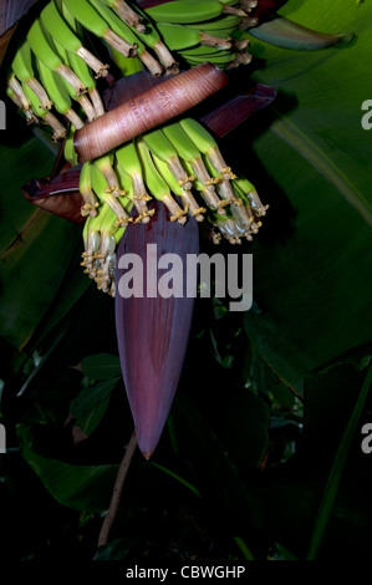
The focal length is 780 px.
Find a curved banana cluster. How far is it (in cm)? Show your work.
Pixel: (164, 181)
Opposite edges: (82, 213), (244, 178)
Apparent size = √((244 − 82)² + (213 − 178)²) = 166 px
Real size ≈ 19.5 cm
Depth = focal length × real size / apparent size = 780 × 19.5 / 166 = 91.6 cm
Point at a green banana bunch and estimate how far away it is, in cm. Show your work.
Pixel: (101, 248)
Opposite edges: (101, 289), (105, 203)
Apparent size = √((105 − 101)² + (289 − 203)²) = 86 px
Real size ≈ 10.4 cm
Depth = focal length × real size / apparent size = 780 × 10.4 / 86 = 94.3 cm
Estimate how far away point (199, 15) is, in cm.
88.1
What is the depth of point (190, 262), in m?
0.901
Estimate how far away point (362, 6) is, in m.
0.948
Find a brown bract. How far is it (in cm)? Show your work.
Pixel: (148, 110)
Opposite edges: (75, 149), (222, 71)
Apparent size = √((222 − 75)² + (149 − 71)²) = 166 px
Real size ≈ 17.8 cm
Depth = focal length × real size / apparent size = 780 × 17.8 / 166 = 83.6 cm
